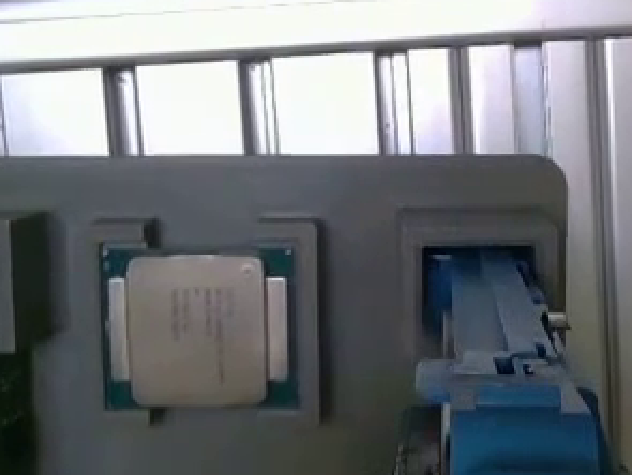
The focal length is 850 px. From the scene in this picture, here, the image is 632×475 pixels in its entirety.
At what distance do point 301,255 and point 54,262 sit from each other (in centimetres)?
7.0

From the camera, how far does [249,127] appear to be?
25.1cm

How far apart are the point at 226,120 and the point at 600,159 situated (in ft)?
0.364

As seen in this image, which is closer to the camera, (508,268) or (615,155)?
(508,268)

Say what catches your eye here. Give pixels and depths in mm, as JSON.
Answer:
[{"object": "green memory stick", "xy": [7, 450], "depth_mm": 248}, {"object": "square silver processor chip", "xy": [198, 330], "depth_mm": 239}]

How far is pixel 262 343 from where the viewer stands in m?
0.238

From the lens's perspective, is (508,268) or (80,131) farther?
(80,131)

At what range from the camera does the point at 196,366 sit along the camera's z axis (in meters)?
0.240

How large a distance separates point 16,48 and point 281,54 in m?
0.076

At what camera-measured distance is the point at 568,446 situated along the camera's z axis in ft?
0.369

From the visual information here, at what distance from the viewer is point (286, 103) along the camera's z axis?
0.250 meters

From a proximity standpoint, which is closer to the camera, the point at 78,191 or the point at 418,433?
the point at 418,433

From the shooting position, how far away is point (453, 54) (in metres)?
0.243

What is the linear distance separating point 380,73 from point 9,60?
107mm

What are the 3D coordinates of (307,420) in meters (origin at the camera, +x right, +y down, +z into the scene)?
(-0.002, 0.051, 0.244)

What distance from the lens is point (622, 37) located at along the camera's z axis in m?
0.239

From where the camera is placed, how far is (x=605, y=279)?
24.6cm

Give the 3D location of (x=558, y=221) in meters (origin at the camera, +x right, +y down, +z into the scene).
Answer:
(0.070, -0.005, 0.239)
